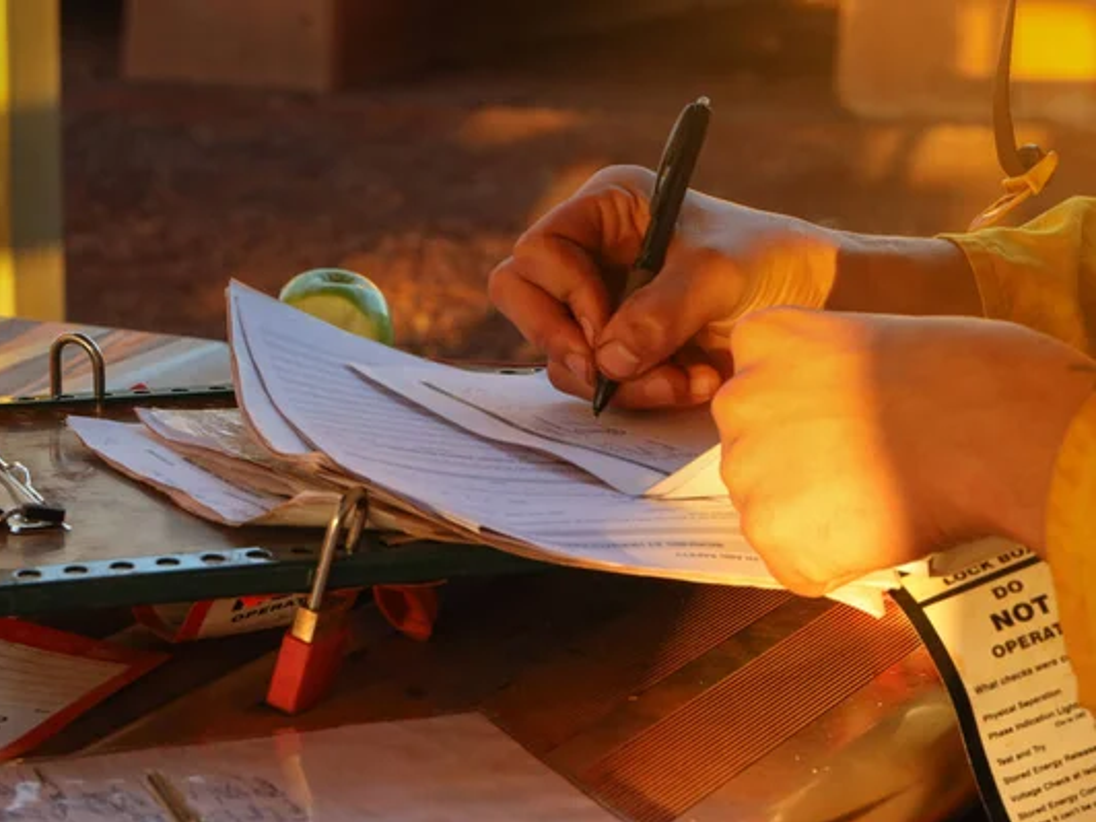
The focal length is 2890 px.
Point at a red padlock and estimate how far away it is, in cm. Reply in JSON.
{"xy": [318, 621], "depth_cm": 104.0}
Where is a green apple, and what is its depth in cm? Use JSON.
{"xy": [340, 301], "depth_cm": 151.0}
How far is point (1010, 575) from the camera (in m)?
1.045
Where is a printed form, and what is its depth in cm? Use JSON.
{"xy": [478, 462], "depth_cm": 112.6}
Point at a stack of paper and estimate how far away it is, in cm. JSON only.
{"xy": [441, 456], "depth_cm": 112.3}
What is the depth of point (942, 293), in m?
1.291
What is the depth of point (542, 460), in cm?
114.6
